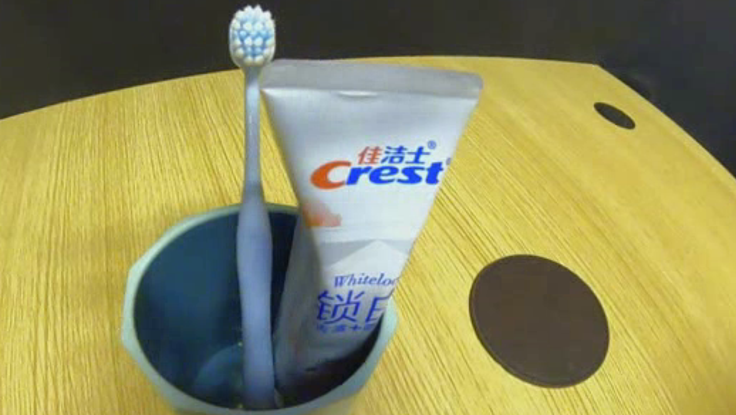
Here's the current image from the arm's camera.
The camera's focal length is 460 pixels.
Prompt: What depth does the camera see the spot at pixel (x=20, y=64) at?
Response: 29.1 centimetres

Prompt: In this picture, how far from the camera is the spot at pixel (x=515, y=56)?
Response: 51.5 centimetres

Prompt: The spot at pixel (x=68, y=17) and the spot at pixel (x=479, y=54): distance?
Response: 42.8 centimetres

